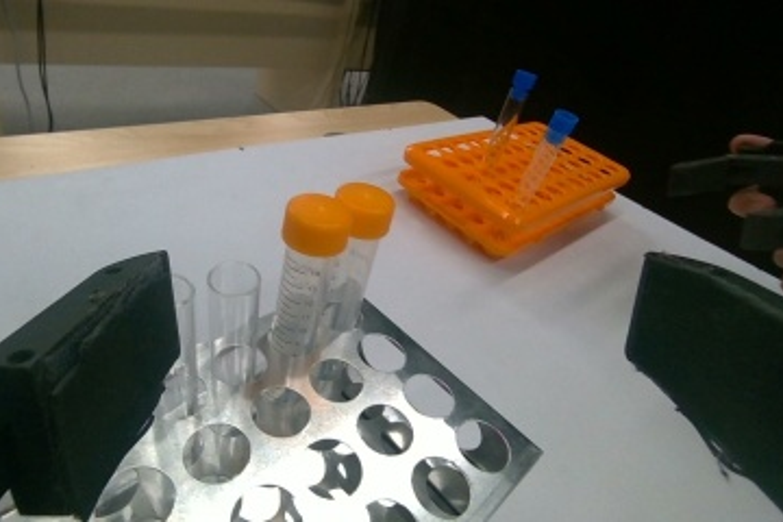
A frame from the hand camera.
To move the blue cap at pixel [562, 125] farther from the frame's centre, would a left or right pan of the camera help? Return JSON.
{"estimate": "left"}
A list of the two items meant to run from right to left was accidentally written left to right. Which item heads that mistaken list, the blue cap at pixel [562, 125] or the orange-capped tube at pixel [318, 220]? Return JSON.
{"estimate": "the orange-capped tube"}
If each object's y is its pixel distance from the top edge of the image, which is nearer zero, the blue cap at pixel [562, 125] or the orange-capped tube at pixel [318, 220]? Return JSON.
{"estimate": "the blue cap"}
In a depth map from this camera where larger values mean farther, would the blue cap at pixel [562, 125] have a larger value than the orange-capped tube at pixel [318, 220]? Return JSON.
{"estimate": "yes"}
